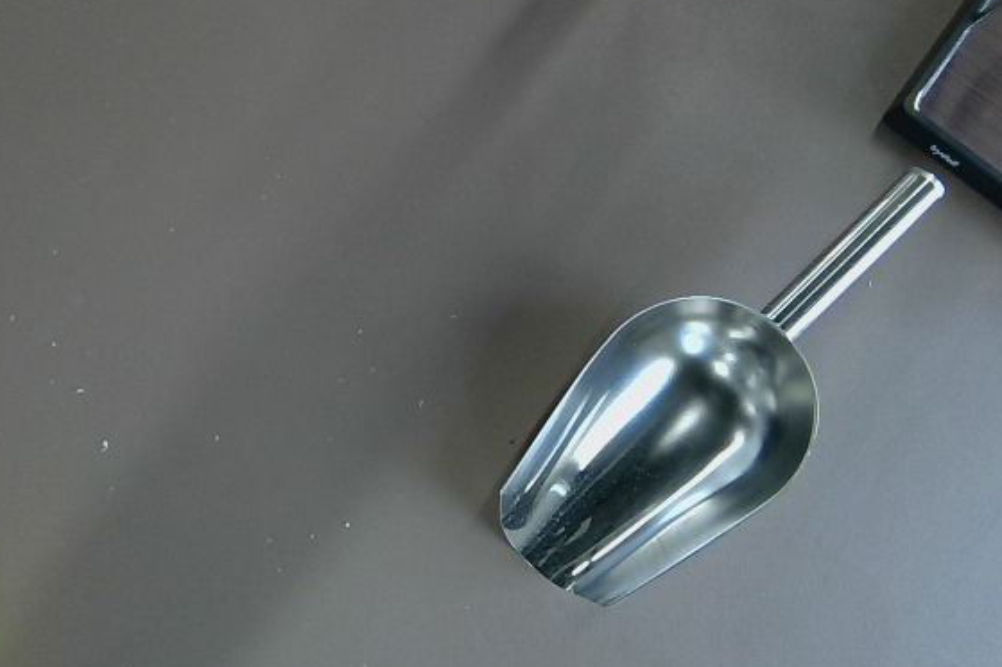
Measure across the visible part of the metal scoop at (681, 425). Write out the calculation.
Actual size ≈ 23.8 cm
Edge pixels: (538, 570), (932, 175)
Size in the image = sqrt((932 - 538)^2 + (570 - 175)^2) = 558 px
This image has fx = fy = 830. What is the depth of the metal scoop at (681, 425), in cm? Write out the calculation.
Depth = focal length * actual size / size in the image = 830 * 23.8 / 558 = 35.4 cm
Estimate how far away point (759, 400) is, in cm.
35.8
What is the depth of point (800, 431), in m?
0.348
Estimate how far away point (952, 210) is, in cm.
41.1
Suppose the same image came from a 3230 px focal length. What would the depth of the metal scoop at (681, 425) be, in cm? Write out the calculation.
Depth = focal length * actual size / size in the image = 3230 * 23.8 / 558 = 137.8 cm
